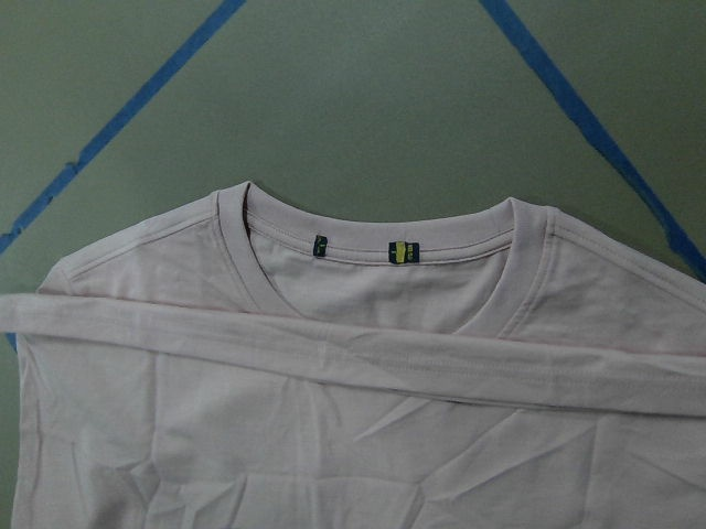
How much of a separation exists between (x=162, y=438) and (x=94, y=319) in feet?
0.31

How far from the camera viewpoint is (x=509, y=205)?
27.5cm

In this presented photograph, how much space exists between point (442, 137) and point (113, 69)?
0.22 meters

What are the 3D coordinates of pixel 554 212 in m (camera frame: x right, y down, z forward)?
(0.106, -0.027, 0.269)

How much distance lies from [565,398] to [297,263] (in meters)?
0.17

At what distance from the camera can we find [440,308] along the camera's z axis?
0.951ft

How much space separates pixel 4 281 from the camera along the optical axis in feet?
1.22

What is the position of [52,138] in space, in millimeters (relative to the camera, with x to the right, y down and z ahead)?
(-207, -85, 348)

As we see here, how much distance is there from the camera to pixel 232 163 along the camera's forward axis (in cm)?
31.5

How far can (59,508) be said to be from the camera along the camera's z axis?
1.243 ft

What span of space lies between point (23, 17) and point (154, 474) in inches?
12.86

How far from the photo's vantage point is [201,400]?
1.104ft

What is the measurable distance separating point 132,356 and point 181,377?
0.126 feet

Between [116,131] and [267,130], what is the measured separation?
0.353 ft

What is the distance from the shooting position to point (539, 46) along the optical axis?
0.26 meters

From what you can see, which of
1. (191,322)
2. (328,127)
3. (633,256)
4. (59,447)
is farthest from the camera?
(59,447)

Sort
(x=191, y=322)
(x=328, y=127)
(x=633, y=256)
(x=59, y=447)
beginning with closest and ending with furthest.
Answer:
(x=633, y=256), (x=328, y=127), (x=191, y=322), (x=59, y=447)

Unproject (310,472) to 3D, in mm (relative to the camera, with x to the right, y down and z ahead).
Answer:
(-28, 132, 321)

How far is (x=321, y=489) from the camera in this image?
320 millimetres

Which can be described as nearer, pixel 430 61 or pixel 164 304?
pixel 430 61

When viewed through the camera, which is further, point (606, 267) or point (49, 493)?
point (49, 493)

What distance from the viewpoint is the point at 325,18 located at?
29.1cm

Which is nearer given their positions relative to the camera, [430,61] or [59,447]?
[430,61]
